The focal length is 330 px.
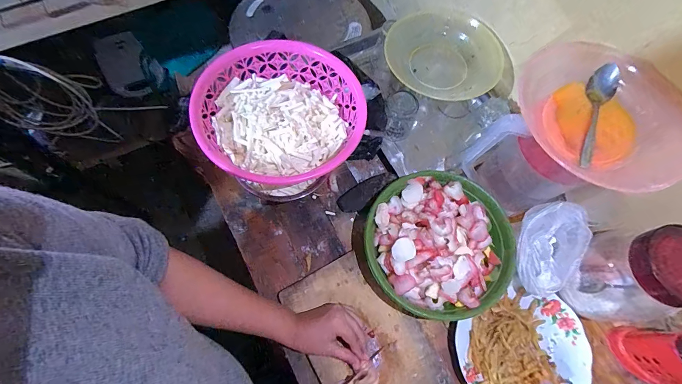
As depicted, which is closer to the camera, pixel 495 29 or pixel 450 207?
pixel 450 207

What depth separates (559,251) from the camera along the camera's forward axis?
1.759 ft

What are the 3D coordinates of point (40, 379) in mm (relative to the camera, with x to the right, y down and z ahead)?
(-158, 99, 174)

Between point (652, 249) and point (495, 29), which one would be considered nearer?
point (652, 249)

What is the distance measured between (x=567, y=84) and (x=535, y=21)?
0.197 m

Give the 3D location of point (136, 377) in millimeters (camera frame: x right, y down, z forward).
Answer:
(-134, 121, 216)

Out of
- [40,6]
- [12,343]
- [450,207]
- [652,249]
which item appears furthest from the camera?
[40,6]

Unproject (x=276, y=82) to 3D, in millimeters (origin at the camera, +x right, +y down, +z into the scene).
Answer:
(-111, -189, 569)

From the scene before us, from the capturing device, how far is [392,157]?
2.112 feet

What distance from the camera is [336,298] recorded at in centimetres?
55.7

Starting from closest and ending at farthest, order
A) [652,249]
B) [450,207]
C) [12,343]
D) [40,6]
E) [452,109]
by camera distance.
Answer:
[12,343]
[652,249]
[450,207]
[452,109]
[40,6]

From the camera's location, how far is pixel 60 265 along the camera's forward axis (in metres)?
0.205

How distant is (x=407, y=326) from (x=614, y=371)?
358 mm

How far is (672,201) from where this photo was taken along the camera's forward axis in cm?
48.3

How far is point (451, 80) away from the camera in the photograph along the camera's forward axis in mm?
641

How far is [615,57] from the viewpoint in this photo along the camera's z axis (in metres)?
0.456

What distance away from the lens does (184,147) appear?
4.156 feet

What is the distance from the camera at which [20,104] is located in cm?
109.2

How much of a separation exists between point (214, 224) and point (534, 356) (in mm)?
1312

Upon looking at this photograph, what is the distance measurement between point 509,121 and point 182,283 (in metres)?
0.493

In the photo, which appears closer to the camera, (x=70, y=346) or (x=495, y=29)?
(x=70, y=346)

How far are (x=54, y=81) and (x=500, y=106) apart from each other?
1.304 metres

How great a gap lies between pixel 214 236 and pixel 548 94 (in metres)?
1.381
